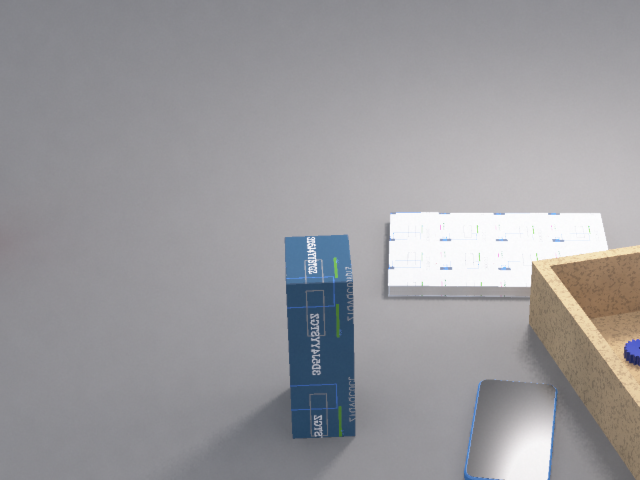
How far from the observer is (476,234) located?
5.656ft

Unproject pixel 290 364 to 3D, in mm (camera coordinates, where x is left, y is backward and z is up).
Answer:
(27, -1378, -113)

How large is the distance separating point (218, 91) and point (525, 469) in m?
0.93

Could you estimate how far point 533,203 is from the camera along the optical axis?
1814 mm

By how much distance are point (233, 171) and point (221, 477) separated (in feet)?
2.02

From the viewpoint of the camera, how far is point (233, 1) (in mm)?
2440

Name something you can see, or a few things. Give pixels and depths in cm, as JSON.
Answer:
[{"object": "phone", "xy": [511, 431], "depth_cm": 140.8}, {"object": "box", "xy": [320, 336], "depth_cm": 136.5}]

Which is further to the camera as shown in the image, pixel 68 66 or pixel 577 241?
pixel 68 66

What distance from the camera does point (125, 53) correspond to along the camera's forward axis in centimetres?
226.0

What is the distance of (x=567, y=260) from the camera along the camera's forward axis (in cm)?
154.7

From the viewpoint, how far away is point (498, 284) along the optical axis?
5.339ft

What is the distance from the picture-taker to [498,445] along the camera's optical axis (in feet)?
4.56

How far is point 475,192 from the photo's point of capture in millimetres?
1843

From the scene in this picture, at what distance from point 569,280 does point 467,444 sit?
0.24m

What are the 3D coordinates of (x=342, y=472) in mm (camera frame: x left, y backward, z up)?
(-20, -1374, -211)

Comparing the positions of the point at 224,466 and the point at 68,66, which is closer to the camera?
the point at 224,466

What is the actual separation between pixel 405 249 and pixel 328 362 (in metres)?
0.35

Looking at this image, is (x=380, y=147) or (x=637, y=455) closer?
(x=637, y=455)
